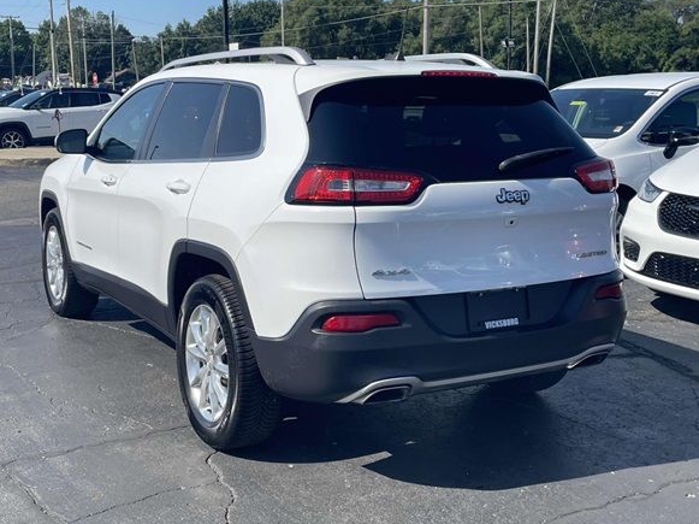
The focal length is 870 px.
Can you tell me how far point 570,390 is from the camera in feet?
17.1

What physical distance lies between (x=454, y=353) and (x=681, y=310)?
4137 mm

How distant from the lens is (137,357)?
19.0 feet

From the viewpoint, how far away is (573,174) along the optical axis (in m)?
4.07

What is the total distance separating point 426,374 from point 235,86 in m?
1.84

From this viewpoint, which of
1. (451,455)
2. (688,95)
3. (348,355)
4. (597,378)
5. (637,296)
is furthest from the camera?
(688,95)

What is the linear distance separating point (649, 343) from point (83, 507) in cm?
413

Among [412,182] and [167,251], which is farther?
[167,251]

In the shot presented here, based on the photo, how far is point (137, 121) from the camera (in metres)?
5.47

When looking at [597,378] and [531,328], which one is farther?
[597,378]

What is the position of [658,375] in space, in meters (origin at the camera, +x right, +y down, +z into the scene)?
(1.97, 0.72, 5.51)

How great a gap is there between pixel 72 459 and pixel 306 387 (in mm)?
1333

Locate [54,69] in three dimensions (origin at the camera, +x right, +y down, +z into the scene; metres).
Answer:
(-25.75, -16.82, 75.65)

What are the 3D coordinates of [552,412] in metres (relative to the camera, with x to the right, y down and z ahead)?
(1.13, 0.84, 4.83)

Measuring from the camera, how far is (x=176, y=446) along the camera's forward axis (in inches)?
172

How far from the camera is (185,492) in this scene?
387cm

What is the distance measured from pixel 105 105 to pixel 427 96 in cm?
2181

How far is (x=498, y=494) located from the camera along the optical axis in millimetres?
3854

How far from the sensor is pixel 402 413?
4.81 metres

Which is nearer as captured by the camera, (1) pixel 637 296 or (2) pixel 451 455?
(2) pixel 451 455

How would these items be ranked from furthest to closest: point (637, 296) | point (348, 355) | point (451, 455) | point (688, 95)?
point (688, 95) > point (637, 296) > point (451, 455) > point (348, 355)

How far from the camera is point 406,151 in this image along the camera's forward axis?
3740 millimetres

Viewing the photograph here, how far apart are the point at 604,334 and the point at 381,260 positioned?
49.7 inches
